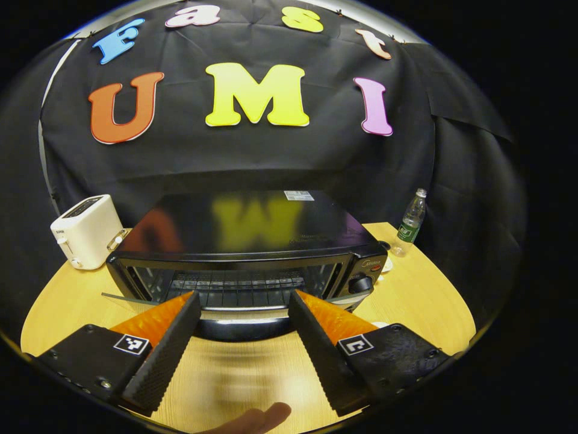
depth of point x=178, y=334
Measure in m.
0.077m
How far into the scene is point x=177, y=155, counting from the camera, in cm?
45.7cm
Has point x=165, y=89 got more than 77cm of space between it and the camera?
no
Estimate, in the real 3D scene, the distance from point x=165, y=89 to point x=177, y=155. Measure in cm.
25.7cm
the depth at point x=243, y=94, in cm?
44.1cm
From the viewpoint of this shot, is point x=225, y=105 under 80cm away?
yes
